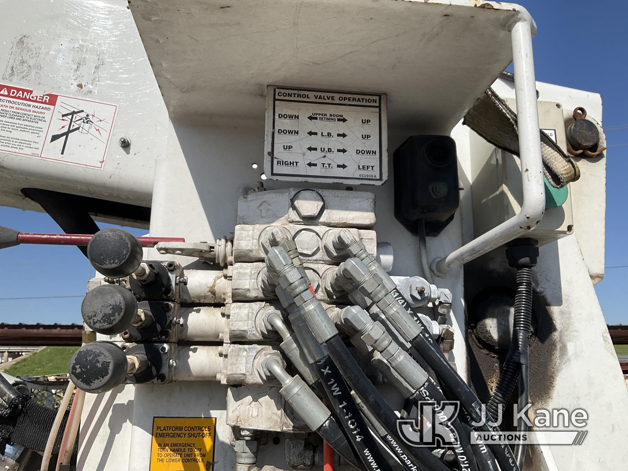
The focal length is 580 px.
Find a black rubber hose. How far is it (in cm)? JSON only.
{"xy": [516, 343], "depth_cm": 73.8}
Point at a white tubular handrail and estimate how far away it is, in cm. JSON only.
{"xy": [525, 155], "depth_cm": 60.1}
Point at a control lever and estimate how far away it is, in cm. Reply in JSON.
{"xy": [113, 365], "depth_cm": 58.8}
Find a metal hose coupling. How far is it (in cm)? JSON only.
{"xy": [301, 293], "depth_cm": 59.3}
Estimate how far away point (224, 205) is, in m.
0.802
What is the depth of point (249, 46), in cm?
67.0
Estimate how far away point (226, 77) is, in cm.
72.8
